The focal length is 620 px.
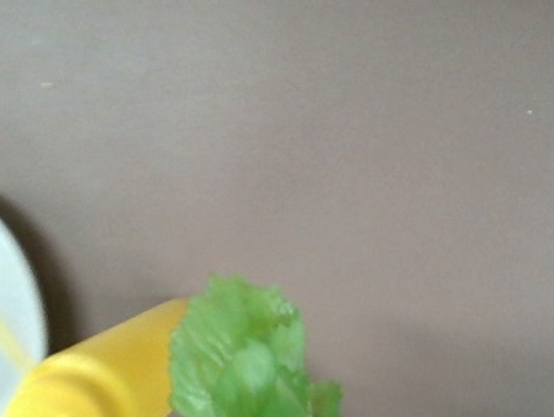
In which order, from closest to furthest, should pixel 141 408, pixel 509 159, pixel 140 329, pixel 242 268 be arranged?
1. pixel 141 408
2. pixel 140 329
3. pixel 509 159
4. pixel 242 268

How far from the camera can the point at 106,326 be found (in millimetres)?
358

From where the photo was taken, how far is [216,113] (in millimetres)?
347

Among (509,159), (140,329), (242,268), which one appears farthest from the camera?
(242,268)

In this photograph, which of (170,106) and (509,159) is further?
(170,106)

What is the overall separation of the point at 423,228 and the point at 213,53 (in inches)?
5.81

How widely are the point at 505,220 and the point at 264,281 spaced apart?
0.436 ft

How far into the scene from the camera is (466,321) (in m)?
0.324

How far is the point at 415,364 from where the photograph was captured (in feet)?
1.074

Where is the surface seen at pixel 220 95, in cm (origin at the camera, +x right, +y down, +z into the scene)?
(-3.0, -6.1, 34.7)

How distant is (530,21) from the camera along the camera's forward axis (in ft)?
1.051

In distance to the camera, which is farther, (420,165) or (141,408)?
(420,165)

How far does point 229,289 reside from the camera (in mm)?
169

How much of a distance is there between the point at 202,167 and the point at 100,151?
0.060 meters

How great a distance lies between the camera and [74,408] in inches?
7.93

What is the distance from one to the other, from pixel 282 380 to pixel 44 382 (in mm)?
98

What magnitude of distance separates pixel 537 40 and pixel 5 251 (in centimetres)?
30.2

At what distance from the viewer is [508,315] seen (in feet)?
1.051

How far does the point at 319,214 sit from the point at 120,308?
12.6cm

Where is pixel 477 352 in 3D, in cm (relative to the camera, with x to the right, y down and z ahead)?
(10.8, 7.7, 32.2)

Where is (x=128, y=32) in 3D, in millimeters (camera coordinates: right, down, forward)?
(-81, -96, 355)

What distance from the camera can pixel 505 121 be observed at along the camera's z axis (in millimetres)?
322
